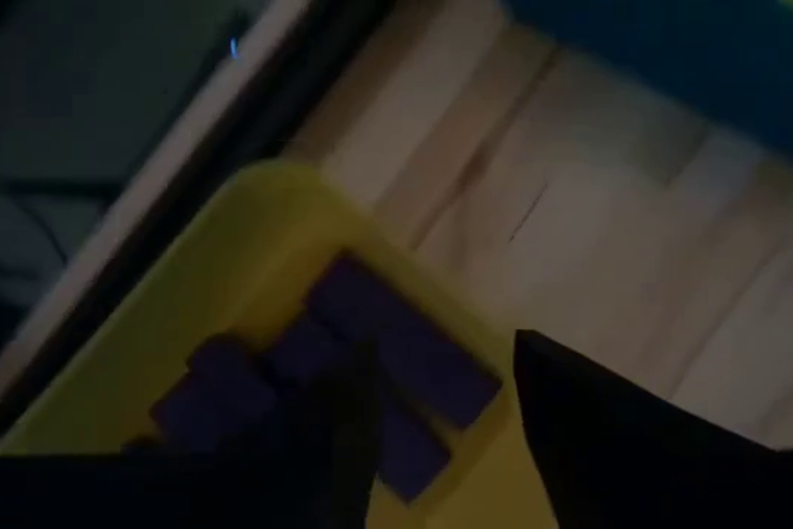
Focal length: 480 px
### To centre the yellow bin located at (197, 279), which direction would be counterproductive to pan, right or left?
right

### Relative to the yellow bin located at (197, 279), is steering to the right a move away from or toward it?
away from

